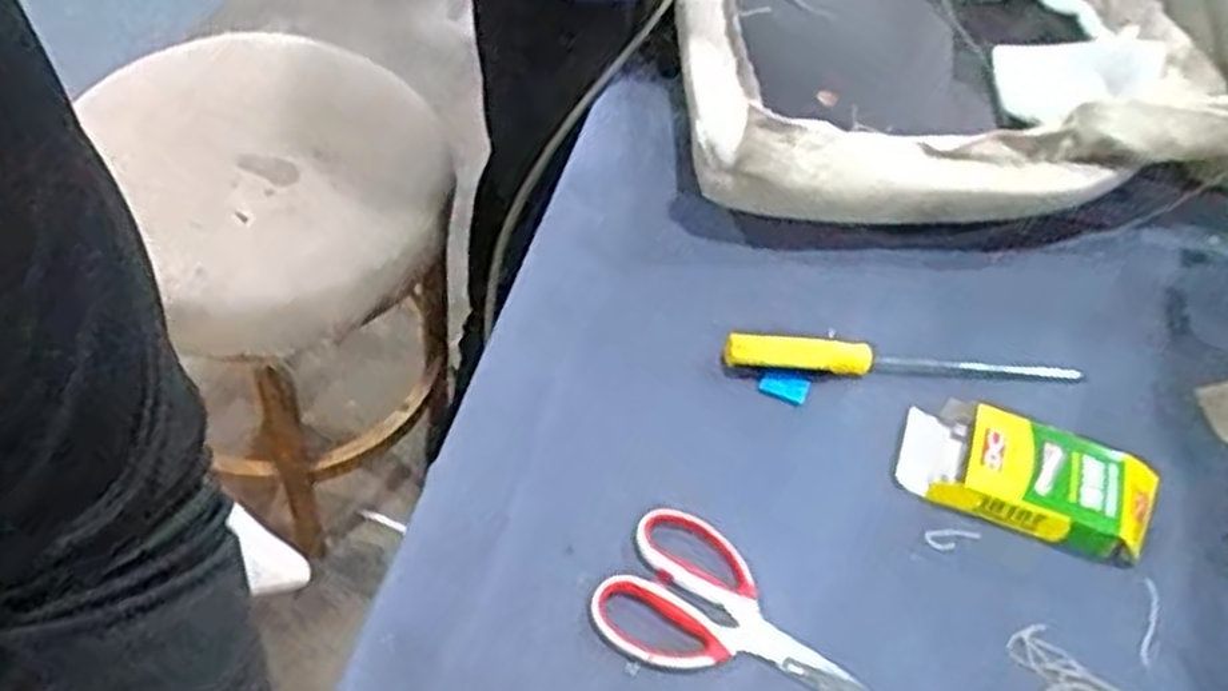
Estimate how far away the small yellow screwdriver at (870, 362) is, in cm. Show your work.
Opposite edges: (722, 348), (1084, 376)
Physical span parallel to the image plane ≈ 28.6 cm
Span in pixels = √((1084 − 722)² + (376 − 348)²) = 363 px
Focal length ≈ 1050 px
Depth = focal length × physical span / span in pixels = 1050 × 28.6 / 363 = 82.7 cm
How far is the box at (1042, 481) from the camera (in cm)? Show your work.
Opposite edges: (901, 433), (1151, 519)
Physical span parallel to the image plane ≈ 19.3 cm
Span in pixels = √((1151 − 901)² + (519 − 433)²) = 264 px
Depth = focal length × physical span / span in pixels = 1050 × 19.3 / 264 = 76.8 cm
